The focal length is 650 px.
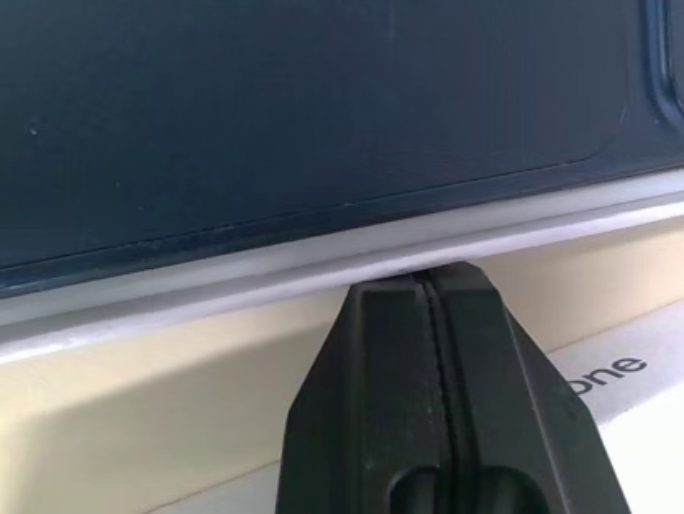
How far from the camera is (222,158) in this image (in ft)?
0.26

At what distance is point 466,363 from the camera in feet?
0.22

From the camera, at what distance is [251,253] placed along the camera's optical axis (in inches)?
3.33

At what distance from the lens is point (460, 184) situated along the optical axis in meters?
0.09

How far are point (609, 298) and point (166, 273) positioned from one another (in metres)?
0.08

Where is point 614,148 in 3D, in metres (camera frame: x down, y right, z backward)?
(-0.017, 0.044, -0.102)

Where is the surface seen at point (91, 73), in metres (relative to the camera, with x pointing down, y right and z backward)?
(-0.021, -0.029, -0.073)

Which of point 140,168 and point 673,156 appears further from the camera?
point 673,156

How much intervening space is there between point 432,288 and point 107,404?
5.4 centimetres

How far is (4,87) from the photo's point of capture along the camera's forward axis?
7.1 cm

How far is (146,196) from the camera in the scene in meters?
0.08

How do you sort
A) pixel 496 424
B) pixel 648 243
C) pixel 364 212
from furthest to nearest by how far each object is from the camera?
pixel 648 243
pixel 364 212
pixel 496 424

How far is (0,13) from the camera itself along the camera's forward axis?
7.0 cm

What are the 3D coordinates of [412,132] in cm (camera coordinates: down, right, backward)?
(-1.7, 0.9, -8.6)

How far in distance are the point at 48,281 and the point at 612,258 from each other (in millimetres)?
93

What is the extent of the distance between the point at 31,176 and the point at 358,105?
0.131 ft

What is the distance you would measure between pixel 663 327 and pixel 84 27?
4.52 inches

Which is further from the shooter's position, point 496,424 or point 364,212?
point 364,212

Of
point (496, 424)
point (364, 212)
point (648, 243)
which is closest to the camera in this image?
point (496, 424)

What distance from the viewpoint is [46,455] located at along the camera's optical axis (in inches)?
3.98

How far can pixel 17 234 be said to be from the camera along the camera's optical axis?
0.07m

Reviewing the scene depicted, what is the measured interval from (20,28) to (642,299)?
4.60 inches
